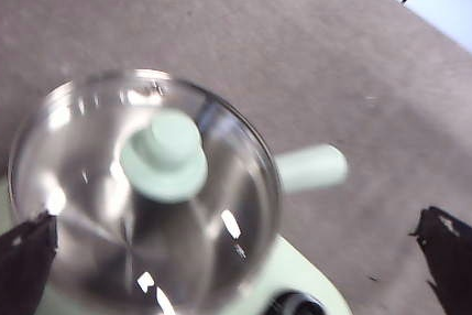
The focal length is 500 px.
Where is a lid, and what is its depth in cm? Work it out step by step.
Pixel: (158, 182)
Edge pixels: (19, 133), (264, 256)
Size in pixels = √((264 - 19)² + (256 - 133)²) = 274 px
True size ≈ 15.3 cm
Distance = focal length · true size / size in pixels = 500 · 15.3 / 274 = 27.9 cm
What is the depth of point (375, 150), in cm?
58.9
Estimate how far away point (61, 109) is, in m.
0.29
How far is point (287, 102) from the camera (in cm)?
58.8
